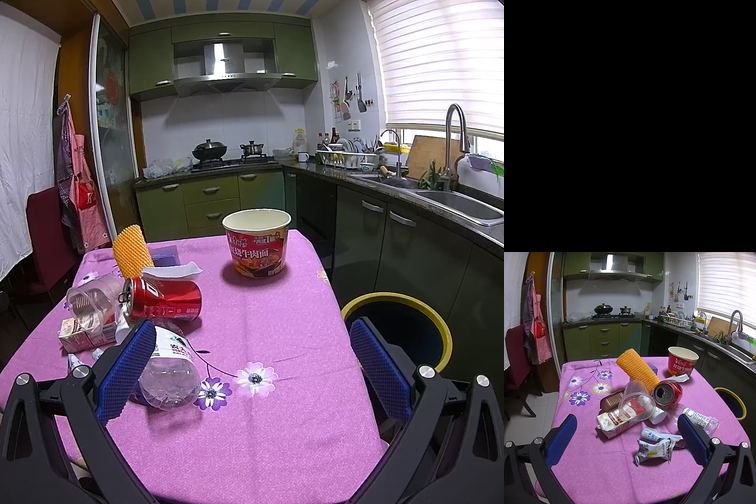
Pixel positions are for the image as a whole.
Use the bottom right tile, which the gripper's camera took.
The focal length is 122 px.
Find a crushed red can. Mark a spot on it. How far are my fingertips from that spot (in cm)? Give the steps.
Where the fingertips would meet: at (626, 413), depth ≈ 13.1 cm
Crushed red can: at (667, 394), depth ≈ 27.9 cm
Ahead = object depth - fingertip depth = 27.9 - 13.1 = 14.8 cm
Right of the fingertips ≈ 9.8 cm
Down from the fingertips ≈ -0.3 cm
Total distance = √(ahead² + right² + down²) = √(14.8² + 9.8² + (-0.3)²) = 17.8 cm
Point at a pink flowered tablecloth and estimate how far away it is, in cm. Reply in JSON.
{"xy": [592, 469], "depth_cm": 19.4}
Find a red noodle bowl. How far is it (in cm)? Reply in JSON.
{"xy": [682, 362], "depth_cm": 43.2}
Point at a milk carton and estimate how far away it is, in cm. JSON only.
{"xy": [614, 422], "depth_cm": 26.8}
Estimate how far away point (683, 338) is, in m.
1.107
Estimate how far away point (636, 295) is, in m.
2.008
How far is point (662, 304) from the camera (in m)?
1.886
